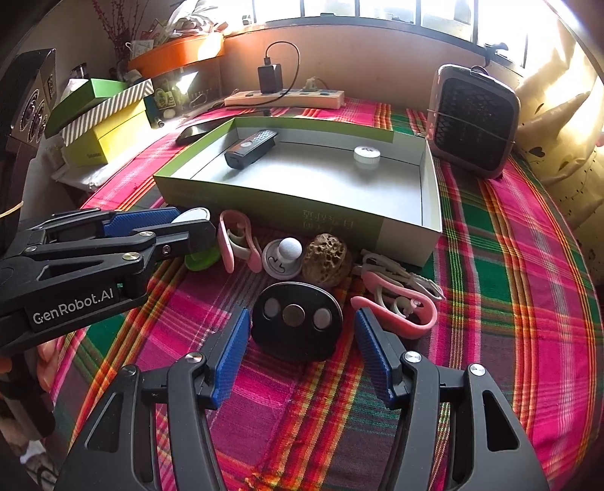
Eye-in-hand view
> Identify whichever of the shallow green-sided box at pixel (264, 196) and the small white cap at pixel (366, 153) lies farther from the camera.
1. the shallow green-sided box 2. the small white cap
2.
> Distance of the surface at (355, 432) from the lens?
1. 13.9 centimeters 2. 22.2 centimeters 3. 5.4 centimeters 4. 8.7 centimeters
4.
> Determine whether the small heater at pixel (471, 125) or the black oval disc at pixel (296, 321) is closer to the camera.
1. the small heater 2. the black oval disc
2.
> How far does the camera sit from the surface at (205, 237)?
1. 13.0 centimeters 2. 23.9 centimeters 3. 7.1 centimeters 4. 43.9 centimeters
1.
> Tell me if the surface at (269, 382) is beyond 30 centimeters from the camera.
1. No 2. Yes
1.
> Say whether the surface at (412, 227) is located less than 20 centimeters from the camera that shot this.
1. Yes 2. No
1.
